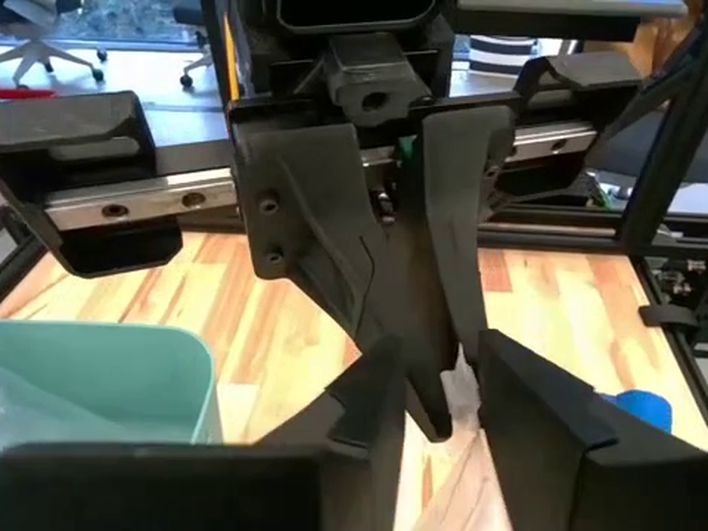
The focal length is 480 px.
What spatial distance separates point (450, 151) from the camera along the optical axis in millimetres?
129

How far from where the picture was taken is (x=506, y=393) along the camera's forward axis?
7.9cm

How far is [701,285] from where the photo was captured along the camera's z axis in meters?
0.59

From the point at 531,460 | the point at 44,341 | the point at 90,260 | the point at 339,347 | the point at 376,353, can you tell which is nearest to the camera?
the point at 531,460

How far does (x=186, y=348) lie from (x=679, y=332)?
1.592ft

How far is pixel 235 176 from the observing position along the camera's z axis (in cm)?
13.9

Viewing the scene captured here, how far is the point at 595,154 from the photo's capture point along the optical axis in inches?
6.78

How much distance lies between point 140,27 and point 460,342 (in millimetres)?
3763

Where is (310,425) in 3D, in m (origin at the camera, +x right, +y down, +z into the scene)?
(-0.006, 0.021, 0.064)

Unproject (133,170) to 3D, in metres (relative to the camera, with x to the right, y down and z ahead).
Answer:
(-0.061, -0.027, 0.137)

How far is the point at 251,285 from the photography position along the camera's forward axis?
56.4 cm

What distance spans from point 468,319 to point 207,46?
11.434ft

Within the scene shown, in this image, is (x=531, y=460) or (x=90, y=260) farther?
(x=90, y=260)

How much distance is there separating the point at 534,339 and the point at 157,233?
42.1 cm

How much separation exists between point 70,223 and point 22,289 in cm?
53.1

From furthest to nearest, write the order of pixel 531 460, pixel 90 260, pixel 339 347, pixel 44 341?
pixel 339 347 → pixel 44 341 → pixel 90 260 → pixel 531 460

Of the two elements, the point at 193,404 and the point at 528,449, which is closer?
the point at 528,449

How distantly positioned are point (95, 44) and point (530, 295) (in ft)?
12.05

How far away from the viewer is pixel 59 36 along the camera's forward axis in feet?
10.46

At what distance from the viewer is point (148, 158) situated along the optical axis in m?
0.14

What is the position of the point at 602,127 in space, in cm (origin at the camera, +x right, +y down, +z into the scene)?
(8.7, -4.8, 16.2)

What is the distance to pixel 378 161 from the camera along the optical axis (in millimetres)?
150

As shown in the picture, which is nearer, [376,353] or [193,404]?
[376,353]
